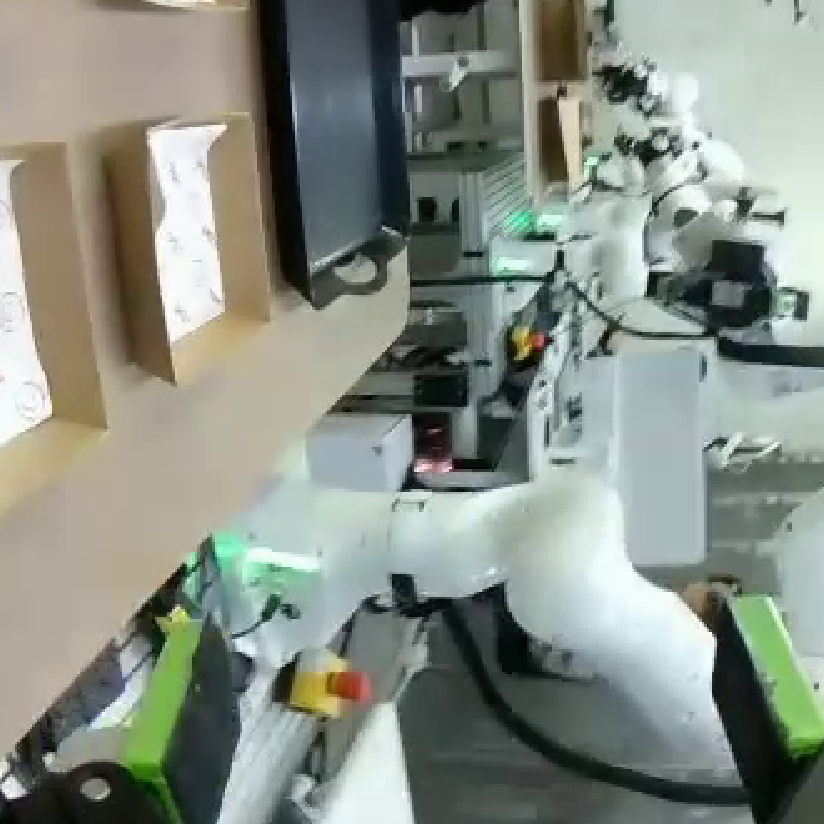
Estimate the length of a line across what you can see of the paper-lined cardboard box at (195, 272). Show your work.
Actual span ≈ 15.3 cm
Edges: (177, 120), (207, 368)
Apparent span = √((207 − 177)² + (368 − 120)²) = 250 px
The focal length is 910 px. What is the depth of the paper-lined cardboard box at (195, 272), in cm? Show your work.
Depth = focal length × actual span ÷ apparent span = 910 × 15.3 ÷ 250 = 55.7 cm
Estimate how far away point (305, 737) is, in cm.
108.4
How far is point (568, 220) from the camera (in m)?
2.841
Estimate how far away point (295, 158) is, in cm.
66.2
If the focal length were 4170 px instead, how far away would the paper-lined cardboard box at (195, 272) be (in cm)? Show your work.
Depth = focal length × actual span ÷ apparent span = 4170 × 15.3 ÷ 250 = 255.2 cm
